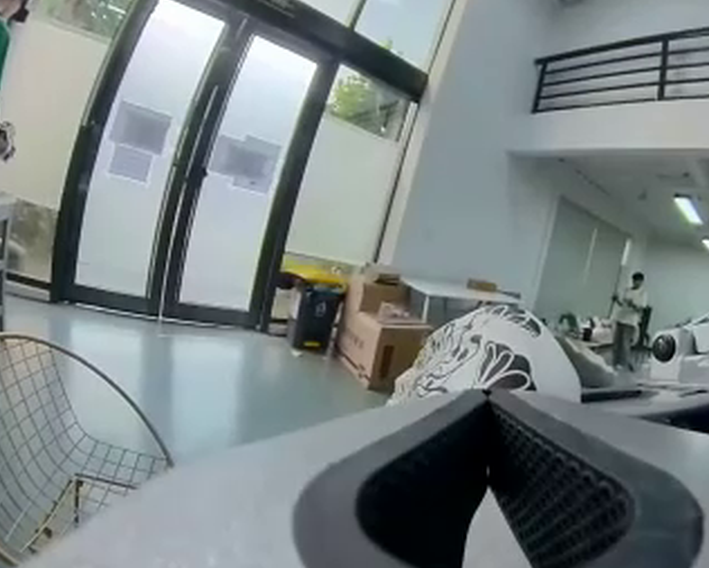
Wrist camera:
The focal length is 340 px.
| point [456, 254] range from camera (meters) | 3.32 |
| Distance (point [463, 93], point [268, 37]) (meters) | 1.83 |
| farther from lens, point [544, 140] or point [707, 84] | point [544, 140] |
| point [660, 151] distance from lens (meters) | 1.77 |
